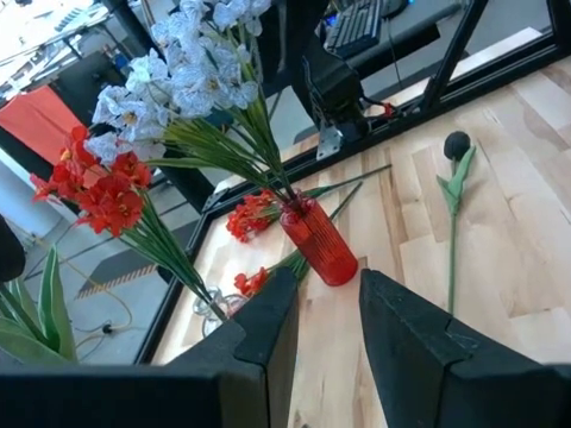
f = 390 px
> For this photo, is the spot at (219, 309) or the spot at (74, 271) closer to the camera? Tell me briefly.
It's the spot at (219, 309).
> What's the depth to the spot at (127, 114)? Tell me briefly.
27.4 cm.
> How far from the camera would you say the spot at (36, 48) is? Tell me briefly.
Close to 500.1 cm.
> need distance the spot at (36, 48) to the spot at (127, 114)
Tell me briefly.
approx 601.5 cm
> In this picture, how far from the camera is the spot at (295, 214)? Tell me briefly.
Roughly 44.6 cm from the viewpoint.
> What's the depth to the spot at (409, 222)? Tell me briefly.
About 50.1 cm.
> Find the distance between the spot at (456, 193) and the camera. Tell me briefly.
About 47.2 cm from the camera.
